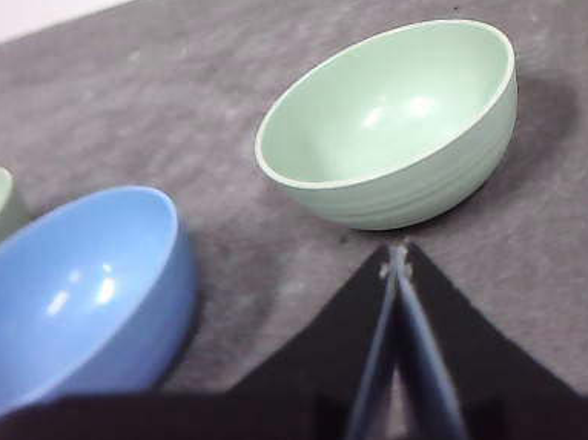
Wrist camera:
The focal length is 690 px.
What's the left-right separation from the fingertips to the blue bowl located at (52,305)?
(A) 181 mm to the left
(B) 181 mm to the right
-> (A) 181 mm to the left
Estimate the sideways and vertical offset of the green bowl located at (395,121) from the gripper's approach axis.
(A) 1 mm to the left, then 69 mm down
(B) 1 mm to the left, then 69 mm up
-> (A) 1 mm to the left, then 69 mm down
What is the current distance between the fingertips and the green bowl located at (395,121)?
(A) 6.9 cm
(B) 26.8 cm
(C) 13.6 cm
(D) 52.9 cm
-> (B) 26.8 cm
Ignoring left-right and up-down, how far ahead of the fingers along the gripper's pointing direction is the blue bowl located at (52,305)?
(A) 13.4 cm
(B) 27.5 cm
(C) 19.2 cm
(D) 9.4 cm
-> (C) 19.2 cm
